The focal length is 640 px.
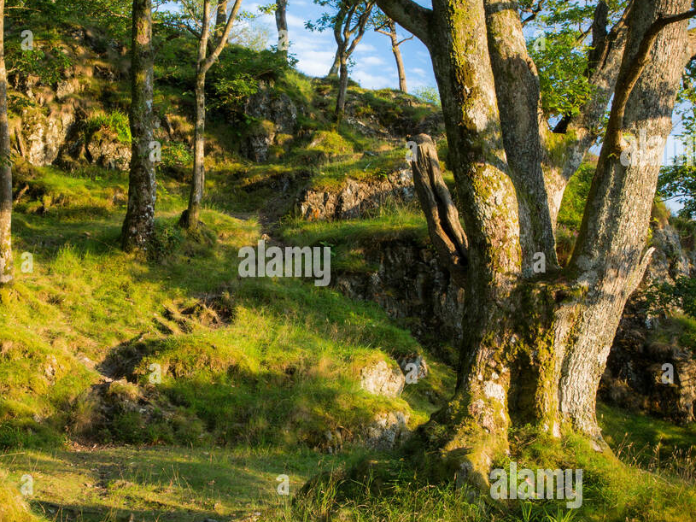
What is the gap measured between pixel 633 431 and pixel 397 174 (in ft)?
33.4

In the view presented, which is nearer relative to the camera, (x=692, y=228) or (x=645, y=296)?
(x=645, y=296)

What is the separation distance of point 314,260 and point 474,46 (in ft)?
34.7

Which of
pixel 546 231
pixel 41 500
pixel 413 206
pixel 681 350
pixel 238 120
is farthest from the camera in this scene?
pixel 238 120

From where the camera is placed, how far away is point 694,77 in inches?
697

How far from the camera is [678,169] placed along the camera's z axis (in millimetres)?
15917

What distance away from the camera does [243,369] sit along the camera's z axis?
12.4m

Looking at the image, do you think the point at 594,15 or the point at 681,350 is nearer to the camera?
the point at 594,15

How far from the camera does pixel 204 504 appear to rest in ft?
24.5

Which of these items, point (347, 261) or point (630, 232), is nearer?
point (630, 232)

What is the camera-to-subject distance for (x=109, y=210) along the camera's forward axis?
710 inches

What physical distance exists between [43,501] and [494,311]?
5.46 metres

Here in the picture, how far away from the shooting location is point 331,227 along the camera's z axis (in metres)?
19.4

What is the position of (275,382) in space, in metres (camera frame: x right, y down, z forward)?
(-1.44, 2.39, 12.48)

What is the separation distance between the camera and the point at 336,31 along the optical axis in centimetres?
2963

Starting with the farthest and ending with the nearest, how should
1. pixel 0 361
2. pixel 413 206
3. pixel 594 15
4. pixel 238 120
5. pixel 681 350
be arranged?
pixel 238 120 > pixel 413 206 > pixel 681 350 > pixel 594 15 > pixel 0 361

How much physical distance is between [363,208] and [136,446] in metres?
11.9

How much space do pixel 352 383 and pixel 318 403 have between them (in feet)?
3.42

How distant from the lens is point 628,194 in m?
7.36

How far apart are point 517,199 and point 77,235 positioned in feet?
39.4

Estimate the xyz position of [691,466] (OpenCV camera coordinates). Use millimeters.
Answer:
(5359, 3257, 10531)

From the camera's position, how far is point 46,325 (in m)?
12.3

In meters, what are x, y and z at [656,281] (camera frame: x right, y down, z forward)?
(7.92, 0.57, 17.60)
